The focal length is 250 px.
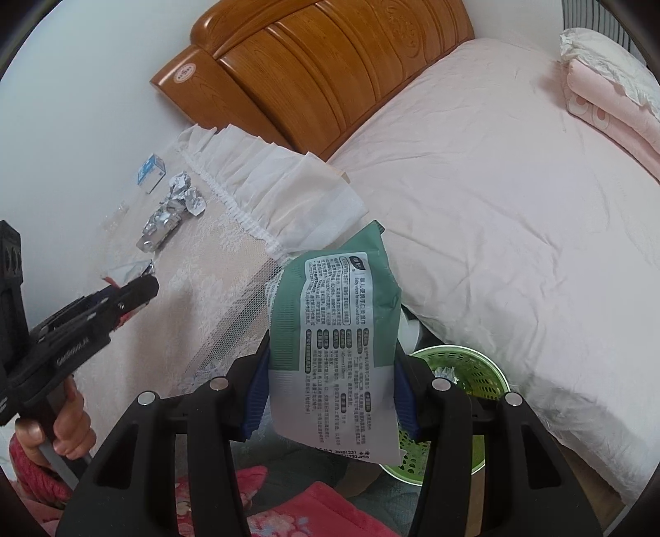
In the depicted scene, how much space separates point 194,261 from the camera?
26.2 centimetres

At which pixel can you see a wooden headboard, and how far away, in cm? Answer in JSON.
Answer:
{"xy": [321, 62], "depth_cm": 48.7}

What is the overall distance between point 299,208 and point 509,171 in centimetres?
54.8

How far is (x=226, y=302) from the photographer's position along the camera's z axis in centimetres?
21.6

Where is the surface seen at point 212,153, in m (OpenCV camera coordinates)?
(-0.192, -0.193, 0.349)

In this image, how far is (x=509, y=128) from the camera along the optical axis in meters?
0.494

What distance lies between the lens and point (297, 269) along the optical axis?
12.0 centimetres

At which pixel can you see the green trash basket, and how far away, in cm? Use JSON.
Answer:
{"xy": [486, 363], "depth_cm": 33.7}

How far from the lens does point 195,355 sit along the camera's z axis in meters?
0.211

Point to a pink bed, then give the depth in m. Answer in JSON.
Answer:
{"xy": [495, 186], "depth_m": 0.462}

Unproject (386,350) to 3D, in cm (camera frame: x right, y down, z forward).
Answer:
(2.4, 3.3, 10.2)

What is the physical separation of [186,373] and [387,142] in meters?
0.680

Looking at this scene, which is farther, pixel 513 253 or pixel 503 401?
pixel 513 253

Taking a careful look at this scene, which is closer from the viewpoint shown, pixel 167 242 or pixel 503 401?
pixel 503 401

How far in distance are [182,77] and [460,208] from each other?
67.5cm

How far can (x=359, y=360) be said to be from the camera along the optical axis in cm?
10.0

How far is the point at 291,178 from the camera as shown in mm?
217

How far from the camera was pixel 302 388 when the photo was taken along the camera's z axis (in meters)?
0.098

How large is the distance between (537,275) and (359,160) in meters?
0.516
